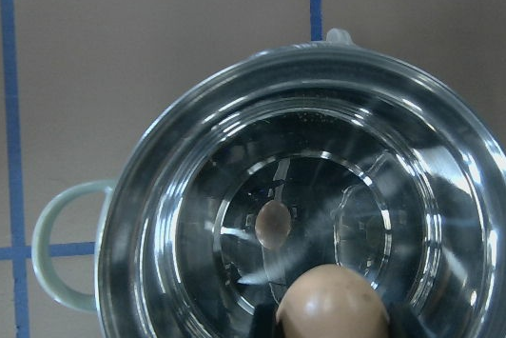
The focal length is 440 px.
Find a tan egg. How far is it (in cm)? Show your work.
Position in the image: (272, 225)
Edge pixels: (272, 200), (272, 248)
Size in pixels = 248 - 200 = 48 px
True size ≈ 3.6 cm
Depth = focal length · true size / size in pixels = 440 · 3.6 / 48 = 33.0 cm
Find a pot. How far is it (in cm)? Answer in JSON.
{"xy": [395, 188], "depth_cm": 32.2}
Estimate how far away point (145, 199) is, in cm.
23.6
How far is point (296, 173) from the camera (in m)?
0.325
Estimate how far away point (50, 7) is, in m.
0.340
